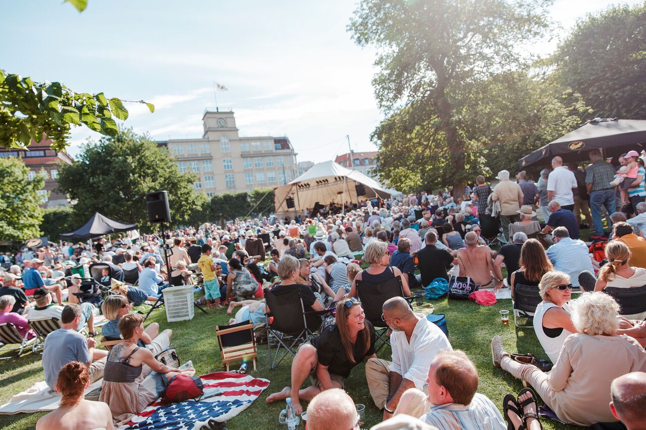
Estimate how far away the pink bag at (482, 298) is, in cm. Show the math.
Edges: (469, 296), (496, 299)
True size ≈ 40.4 cm
Apparent size = √((496 - 469)² + (299 - 296)²) = 27 px
Focal length ≈ 390 px
Depth = focal length · true size / apparent size = 390 · 40.4 / 27 = 583.6 cm
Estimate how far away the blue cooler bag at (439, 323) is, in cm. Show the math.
Edges: (426, 316), (448, 335)
True size ≈ 29.9 cm
Apparent size = √((448 - 426)² + (335 - 316)²) = 29 px
Depth = focal length · true size / apparent size = 390 · 29.9 / 29 = 402.1 cm
